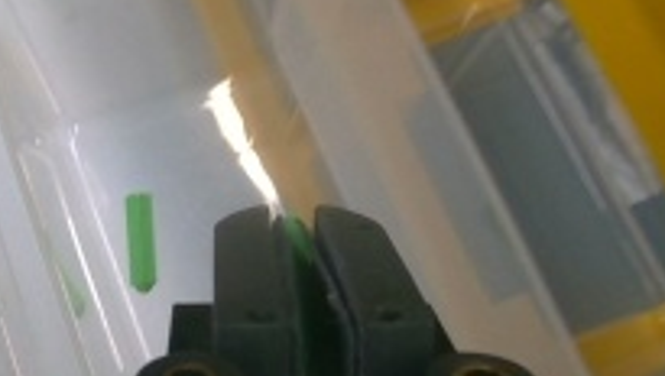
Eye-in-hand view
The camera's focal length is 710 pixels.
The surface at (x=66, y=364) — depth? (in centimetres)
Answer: Roughly 27.3 centimetres.
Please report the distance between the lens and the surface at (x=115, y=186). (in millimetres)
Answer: Roughly 300 millimetres.
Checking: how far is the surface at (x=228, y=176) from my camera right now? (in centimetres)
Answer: Roughly 31.2 centimetres.
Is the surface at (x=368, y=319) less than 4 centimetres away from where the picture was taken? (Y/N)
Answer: N.
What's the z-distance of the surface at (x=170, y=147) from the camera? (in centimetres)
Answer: Roughly 31.1 centimetres.
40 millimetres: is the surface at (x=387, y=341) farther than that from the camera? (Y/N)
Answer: Y.
